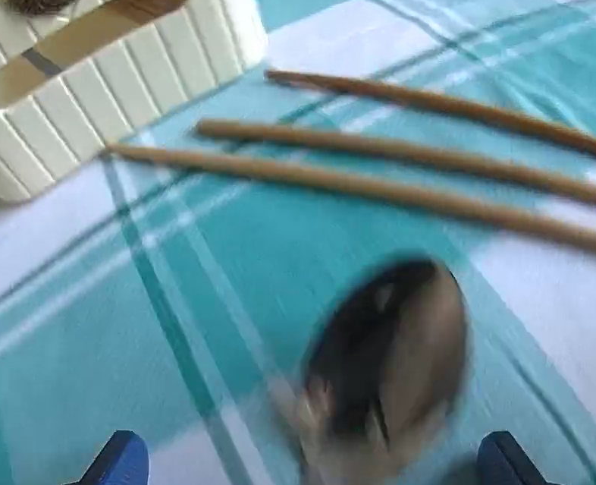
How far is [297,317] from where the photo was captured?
139 millimetres

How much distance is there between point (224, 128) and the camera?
0.19 meters

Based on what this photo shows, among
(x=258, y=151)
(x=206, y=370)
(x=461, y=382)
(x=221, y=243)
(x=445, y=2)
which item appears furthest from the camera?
(x=445, y=2)

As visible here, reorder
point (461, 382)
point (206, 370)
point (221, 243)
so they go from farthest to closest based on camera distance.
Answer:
point (221, 243) → point (206, 370) → point (461, 382)

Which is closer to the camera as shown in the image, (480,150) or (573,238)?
(573,238)

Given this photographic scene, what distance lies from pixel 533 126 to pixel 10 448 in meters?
0.23

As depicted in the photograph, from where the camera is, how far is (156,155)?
194 mm

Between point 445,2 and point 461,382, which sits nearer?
point 461,382

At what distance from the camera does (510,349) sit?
120mm

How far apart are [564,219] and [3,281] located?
0.730 feet

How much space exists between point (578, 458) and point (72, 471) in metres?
0.15

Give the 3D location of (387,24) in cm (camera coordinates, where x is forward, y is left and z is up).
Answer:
(22.5, -4.5, 11.6)

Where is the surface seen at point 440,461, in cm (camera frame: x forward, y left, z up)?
(10.6, -3.7, -5.5)

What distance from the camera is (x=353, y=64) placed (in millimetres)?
207

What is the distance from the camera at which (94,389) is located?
5.42 inches

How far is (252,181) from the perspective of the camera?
17.5 cm

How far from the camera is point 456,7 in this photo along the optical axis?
227mm

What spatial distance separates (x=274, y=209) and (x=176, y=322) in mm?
52

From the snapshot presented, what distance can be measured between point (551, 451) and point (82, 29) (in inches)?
8.43

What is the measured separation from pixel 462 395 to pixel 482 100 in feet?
0.41

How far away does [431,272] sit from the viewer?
0.11 metres

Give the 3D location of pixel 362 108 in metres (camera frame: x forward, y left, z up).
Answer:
(0.188, -0.026, 0.056)
